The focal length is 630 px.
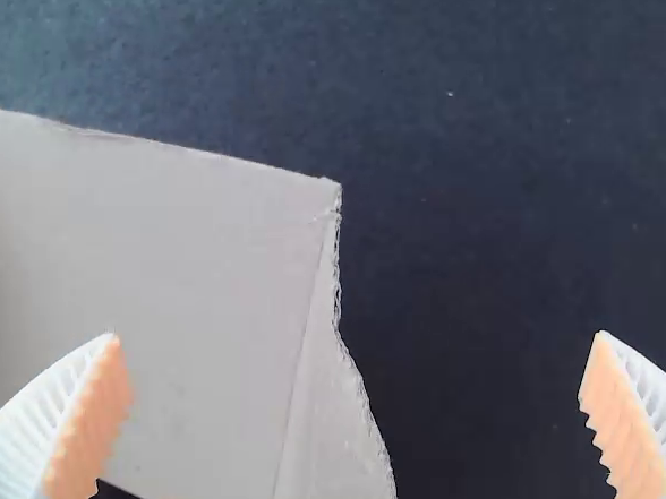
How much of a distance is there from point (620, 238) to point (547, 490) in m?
0.127

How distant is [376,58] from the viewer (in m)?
0.303

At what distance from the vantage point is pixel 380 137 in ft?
0.974

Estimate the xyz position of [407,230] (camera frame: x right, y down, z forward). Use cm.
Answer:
(3.4, -0.9, 28.9)

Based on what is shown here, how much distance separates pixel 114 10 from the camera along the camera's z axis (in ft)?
1.083

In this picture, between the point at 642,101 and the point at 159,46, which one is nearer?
the point at 642,101

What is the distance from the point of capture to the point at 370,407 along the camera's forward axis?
280 mm

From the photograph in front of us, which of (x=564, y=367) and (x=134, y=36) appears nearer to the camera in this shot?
(x=564, y=367)

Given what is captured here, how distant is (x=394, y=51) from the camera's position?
30.2cm

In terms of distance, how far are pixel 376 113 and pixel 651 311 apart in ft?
0.550

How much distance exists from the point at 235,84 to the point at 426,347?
16.4cm

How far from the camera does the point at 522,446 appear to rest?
0.267 meters

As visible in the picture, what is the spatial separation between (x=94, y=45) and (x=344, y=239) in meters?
0.193

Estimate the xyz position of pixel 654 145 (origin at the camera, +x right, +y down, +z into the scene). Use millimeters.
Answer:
(163, -54, 276)

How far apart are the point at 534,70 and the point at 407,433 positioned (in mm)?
189

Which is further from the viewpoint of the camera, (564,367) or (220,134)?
(220,134)

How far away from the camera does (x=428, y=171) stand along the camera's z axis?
0.955 feet

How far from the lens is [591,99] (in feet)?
0.933

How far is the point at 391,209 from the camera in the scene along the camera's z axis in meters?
0.291

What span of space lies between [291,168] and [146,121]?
87 millimetres

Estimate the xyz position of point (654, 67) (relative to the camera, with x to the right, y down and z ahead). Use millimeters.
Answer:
(172, -99, 281)
